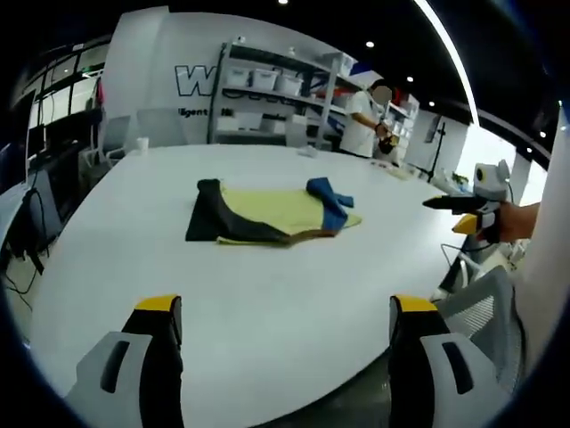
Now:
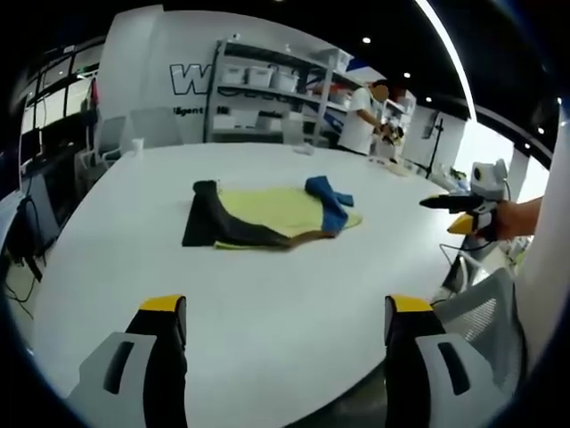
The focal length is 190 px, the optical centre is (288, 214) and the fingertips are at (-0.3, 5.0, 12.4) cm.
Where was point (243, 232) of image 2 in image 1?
[245, 229]
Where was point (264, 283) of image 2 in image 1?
[264, 278]
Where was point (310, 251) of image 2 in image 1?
[311, 249]
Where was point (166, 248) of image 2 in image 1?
[170, 243]
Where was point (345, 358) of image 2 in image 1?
[343, 353]
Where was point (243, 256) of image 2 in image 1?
[245, 252]
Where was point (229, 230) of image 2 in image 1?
[231, 226]
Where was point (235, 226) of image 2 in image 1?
[238, 222]
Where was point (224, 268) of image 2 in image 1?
[226, 263]
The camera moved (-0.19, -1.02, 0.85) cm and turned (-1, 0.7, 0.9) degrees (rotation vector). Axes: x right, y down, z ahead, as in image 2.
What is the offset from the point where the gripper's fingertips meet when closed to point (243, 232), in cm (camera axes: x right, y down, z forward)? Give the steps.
In image 1: (245, 229)
Lens distortion: small
Corrected for the turn = (245, 229) rotated by (1, -0.7, -0.9) degrees = (243, 226)
Shift in y = 226 - 232 = -6 px, too small to triangulate
Estimated depth ≈ 34.4 cm
Right of the camera ≈ -8.4 cm
Down from the camera ≈ 3.4 cm
Offset = (right, down, depth) - fingertips = (-8.4, 3.4, 34.4) - (-0.3, 5.0, 12.4) = (-8.1, -1.6, 22.0) cm
Between the fingers? no
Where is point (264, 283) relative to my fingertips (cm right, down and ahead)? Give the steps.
In image 1: (264, 278)
Lens distortion: small
Corrected for the turn = (264, 278) rotated by (1, -0.7, -0.9) degrees = (263, 275)
Shift in y = 275 - 283 = -8 px, too small to triangulate
Estimated depth ≈ 26.7 cm
Right of the camera ≈ -3.7 cm
Down from the camera ≈ 10.4 cm
Offset = (right, down, depth) - fingertips = (-3.7, 10.4, 26.7) - (-0.3, 5.0, 12.4) = (-3.4, 5.4, 14.3) cm
Between the fingers? no
